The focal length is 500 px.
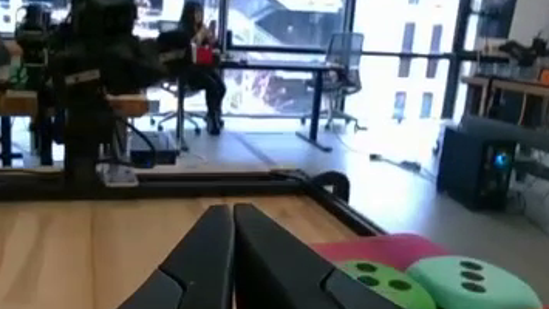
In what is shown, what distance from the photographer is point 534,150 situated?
12.233 feet

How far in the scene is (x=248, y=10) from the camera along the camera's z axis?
189.87 inches

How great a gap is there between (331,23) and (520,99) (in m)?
1.970

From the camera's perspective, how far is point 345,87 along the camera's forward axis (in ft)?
16.611

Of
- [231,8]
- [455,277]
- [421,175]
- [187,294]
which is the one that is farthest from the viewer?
[231,8]

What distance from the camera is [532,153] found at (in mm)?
3747

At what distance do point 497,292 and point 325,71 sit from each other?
469.0cm

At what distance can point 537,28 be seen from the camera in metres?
4.410

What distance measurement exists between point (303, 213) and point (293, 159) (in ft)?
11.436

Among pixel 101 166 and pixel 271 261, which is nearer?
pixel 271 261

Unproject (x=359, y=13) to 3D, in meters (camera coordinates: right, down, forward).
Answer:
(0.795, -1.365, 5.045)

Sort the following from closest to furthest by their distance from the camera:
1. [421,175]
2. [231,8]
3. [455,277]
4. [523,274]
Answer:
[455,277], [523,274], [421,175], [231,8]

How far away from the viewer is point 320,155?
447.8cm

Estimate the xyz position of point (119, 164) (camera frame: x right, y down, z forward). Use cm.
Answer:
(-25.4, 1.7, 80.1)

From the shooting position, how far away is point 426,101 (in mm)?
5354

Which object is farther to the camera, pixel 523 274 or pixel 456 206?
pixel 456 206

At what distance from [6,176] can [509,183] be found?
138.50 inches

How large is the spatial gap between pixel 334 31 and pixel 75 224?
15.303 ft

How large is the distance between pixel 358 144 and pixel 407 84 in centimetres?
92.4

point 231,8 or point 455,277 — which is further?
point 231,8

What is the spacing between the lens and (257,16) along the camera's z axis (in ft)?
15.922

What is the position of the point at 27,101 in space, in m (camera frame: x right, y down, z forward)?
(-0.819, -0.177, 1.569)

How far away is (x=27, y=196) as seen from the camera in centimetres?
69.8
